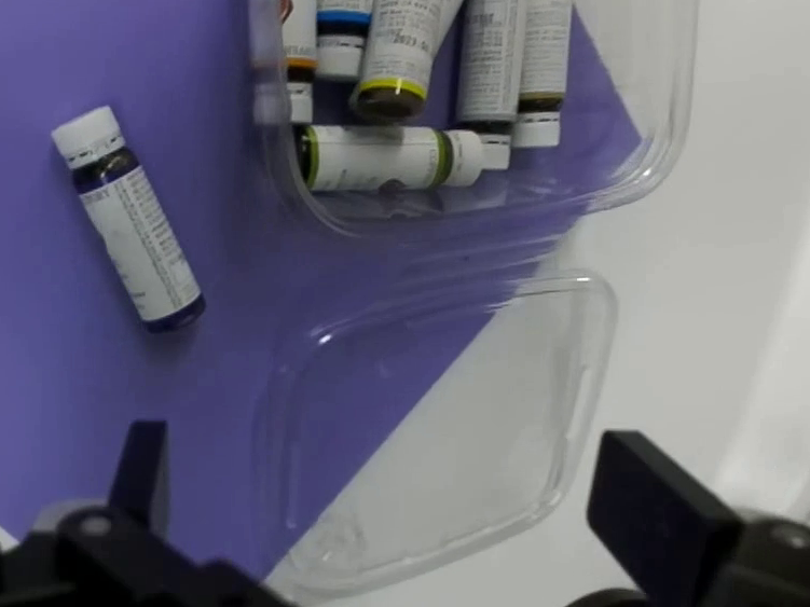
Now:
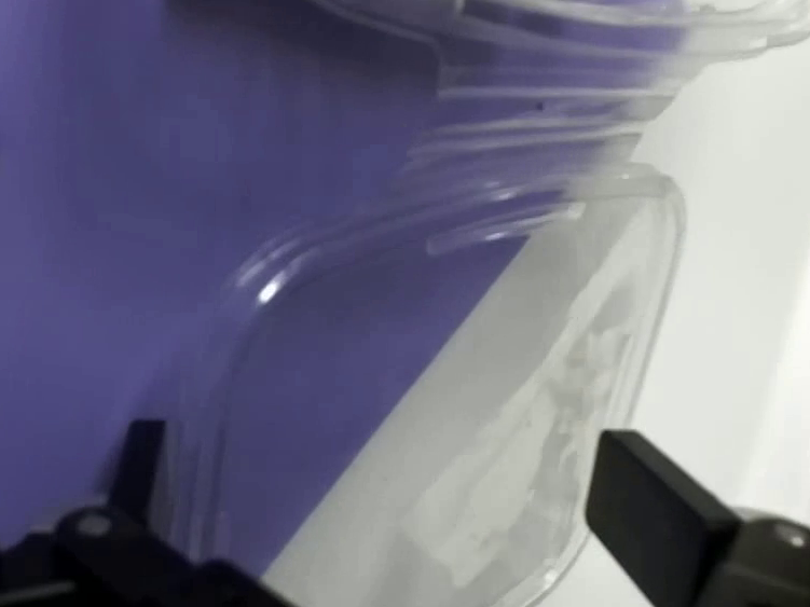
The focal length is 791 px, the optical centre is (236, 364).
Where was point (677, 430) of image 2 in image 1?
[655, 413]
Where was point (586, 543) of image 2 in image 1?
[572, 489]
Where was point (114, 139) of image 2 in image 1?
[257, 277]
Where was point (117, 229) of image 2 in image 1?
[258, 319]
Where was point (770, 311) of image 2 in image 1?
[750, 324]
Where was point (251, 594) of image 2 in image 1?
on the gripper
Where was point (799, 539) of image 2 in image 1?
on the gripper
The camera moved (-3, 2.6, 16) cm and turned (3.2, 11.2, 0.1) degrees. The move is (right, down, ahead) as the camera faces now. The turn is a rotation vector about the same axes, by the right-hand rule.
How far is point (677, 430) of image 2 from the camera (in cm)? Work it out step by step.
Match in image 1: (655, 413)
Lens distortion: small
With the camera's turn undone = (655, 413) rotated by (-3.2, -11.2, -0.1) degrees = (475, 452)
Disparity in x = 475 − 677 = -202 px
Pixels from centre = 475 − 236 = 239 px
Depth = (focal length × move right − pixels from centre × move ahead) / disparity = (791 × (-3) − 239 × 16) / (-202) = (-2373 − 3824) / (-202) = -6197 / (-202) = 30.7 cm
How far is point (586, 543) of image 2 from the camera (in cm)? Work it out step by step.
Match in image 1: (572, 489)
Lens distortion: small
With the camera's turn undone = (572, 489) rotated by (-3.2, -11.2, -0.1) degrees = (404, 525)
Disparity in x = 404 − 586 = -182 px
Pixels from centre = 404 − 236 = 168 px
Depth = (focal length × move right − pixels from centre × move ahead) / disparity = (791 × (-3) − 168 × 16) / (-182) = (-2373 − 2688) / (-182) = -5061 / (-182) = 27.8 cm
